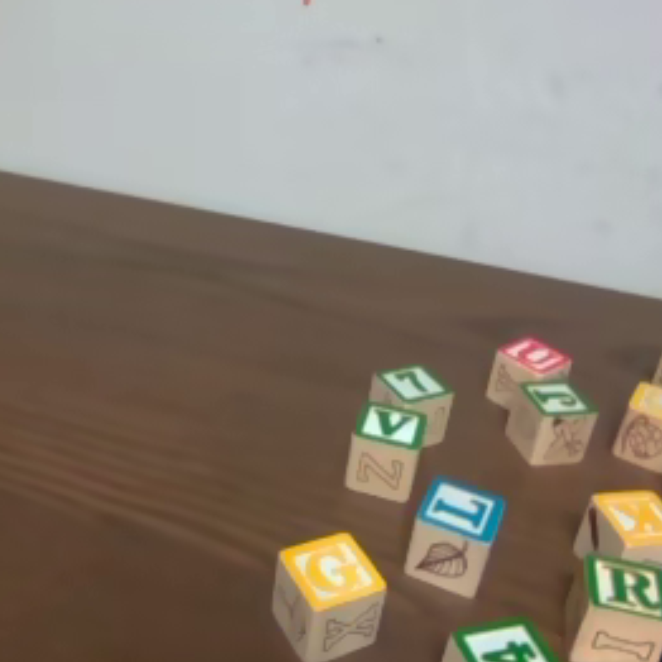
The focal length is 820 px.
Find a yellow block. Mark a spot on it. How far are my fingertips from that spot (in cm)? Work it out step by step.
Where the fingertips would meet: at (272, 650), depth ≈ 9.5 cm
Yellow block: at (329, 564), depth ≈ 29.6 cm
Ahead = object depth - fingertip depth = 29.6 - 9.5 = 20.1 cm
Right of the fingertips ≈ 1.8 cm
Down from the fingertips ≈ 4.0 cm
Total distance = √(ahead² + right² + down²) = √(20.1² + 1.8² + 4.0²) = 20.6 cm
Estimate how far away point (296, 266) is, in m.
0.579
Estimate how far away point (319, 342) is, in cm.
49.4
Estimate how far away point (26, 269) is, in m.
0.544
